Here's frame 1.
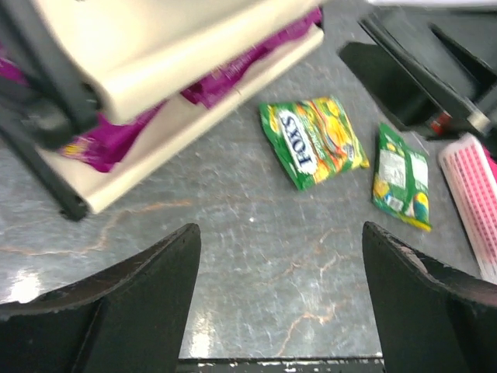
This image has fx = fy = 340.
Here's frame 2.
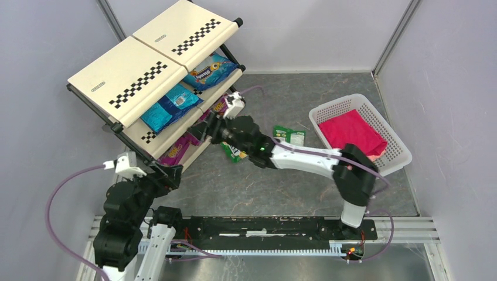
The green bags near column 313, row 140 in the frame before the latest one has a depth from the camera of 48 centimetres.
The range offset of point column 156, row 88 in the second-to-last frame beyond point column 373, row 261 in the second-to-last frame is 5 centimetres.
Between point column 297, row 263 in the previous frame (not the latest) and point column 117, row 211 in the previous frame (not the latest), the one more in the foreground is point column 117, row 211 in the previous frame (not the latest).
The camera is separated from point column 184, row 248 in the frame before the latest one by 13 centimetres.
